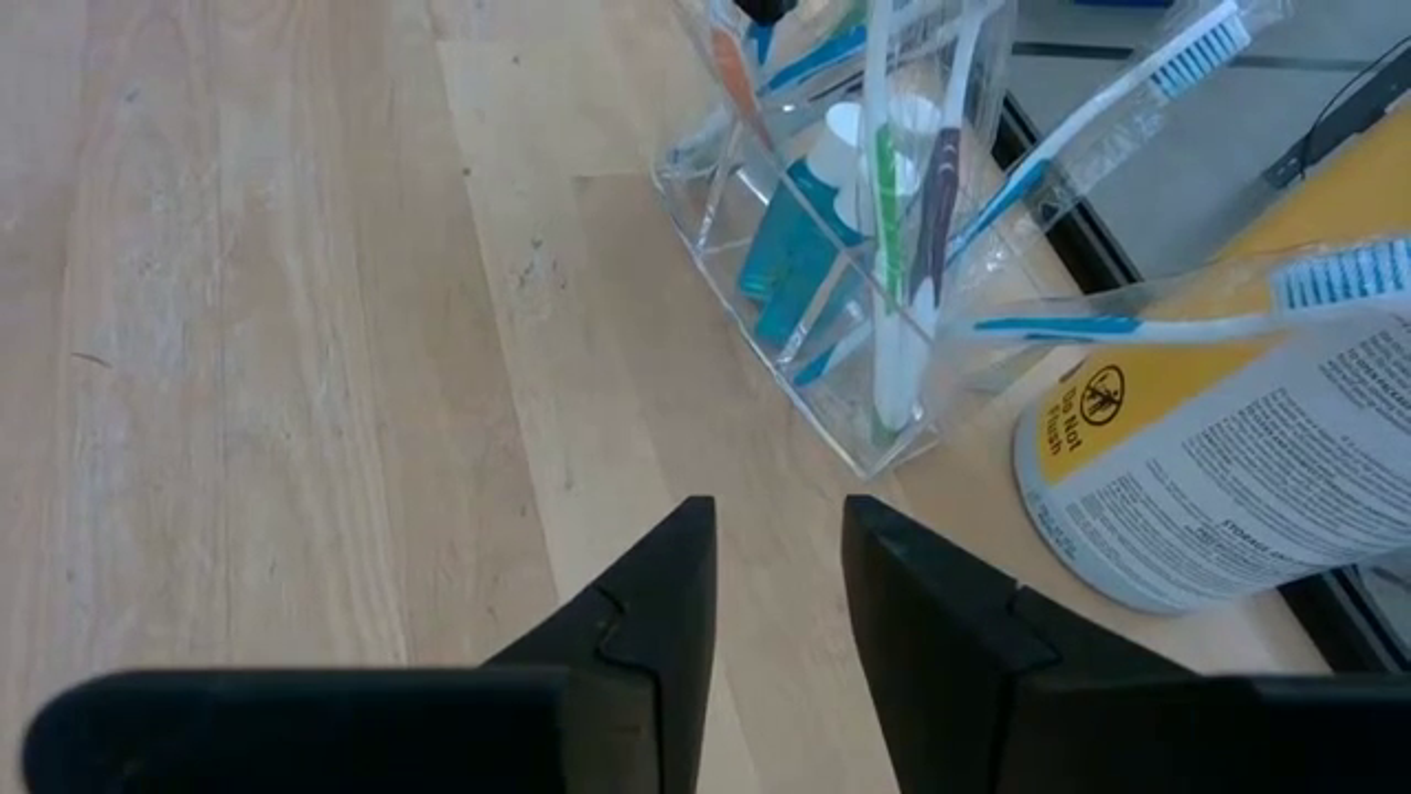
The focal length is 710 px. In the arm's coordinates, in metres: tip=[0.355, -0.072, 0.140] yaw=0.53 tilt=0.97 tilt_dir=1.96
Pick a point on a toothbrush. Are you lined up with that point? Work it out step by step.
Toothbrush: pixel (1202, 47)
Going straight down, the gripper lands at: (649, 709)
Gap right in the image ≈ 0.158 m
Gap up in the image ≈ 0.186 m
Image right, in the arm's axes = (cos(yaw), sin(yaw)) = (cos(0.53), sin(0.53)) = (0.863, 0.506)
Image up, in the arm's axes = (-sin(yaw), cos(yaw)) = (-0.506, 0.863)
Move = gap right × image right + gap up × image up = 0.158 × (0.863, 0.506) + 0.186 × (-0.506, 0.863) = (0.042, 0.240) m
New position = tip + move = (0.355, -0.072) + (0.042, 0.240) = (0.397, 0.168) m
Length of the move = √(0.042² + 0.240²) = 0.244 m
Lined up (within 0.02 m)? 0.244 ≥ 0.02, so no
